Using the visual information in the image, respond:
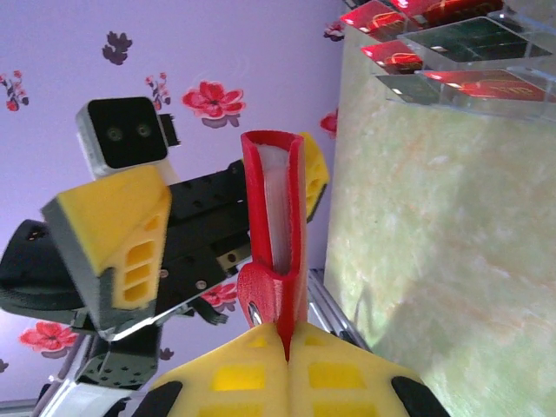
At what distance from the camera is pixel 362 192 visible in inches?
19.87

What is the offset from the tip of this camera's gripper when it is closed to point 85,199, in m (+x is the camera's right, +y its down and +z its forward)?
(-0.070, -0.040, 0.025)

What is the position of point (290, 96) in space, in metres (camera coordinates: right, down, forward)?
(0.020, -0.226, 0.679)

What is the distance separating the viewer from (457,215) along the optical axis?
0.307 meters

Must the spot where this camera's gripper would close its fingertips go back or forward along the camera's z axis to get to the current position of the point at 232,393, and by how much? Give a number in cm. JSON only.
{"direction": "back", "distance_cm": 3.2}

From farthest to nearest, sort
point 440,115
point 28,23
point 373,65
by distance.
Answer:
point 28,23
point 373,65
point 440,115

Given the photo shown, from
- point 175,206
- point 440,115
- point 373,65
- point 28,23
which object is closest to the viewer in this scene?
point 175,206

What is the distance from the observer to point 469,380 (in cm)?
28.8

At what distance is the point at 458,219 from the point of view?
306 mm

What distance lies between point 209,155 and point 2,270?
0.491 metres

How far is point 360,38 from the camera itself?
1.704 feet

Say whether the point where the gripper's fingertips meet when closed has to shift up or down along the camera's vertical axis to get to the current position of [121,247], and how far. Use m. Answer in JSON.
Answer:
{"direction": "up", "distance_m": 0.023}

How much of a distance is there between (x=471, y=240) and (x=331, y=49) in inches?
20.40

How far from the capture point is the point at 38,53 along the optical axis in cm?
58.3

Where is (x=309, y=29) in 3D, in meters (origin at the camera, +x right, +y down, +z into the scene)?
(0.057, -0.351, 0.655)

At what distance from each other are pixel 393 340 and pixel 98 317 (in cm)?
37.0

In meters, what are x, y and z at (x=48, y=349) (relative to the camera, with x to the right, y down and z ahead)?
(-0.505, 0.306, 0.727)

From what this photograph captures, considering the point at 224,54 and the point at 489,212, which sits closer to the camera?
the point at 489,212

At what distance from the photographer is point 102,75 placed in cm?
61.0

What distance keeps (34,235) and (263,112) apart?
51.8 cm

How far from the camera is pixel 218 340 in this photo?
0.754 m

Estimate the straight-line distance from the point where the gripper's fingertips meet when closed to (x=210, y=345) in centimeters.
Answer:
73.0

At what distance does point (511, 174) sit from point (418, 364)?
225 mm

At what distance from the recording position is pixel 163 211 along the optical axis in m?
0.123

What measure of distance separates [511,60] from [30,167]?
2.405 feet

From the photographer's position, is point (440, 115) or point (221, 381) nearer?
point (221, 381)

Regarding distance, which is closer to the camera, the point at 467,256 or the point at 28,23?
the point at 467,256
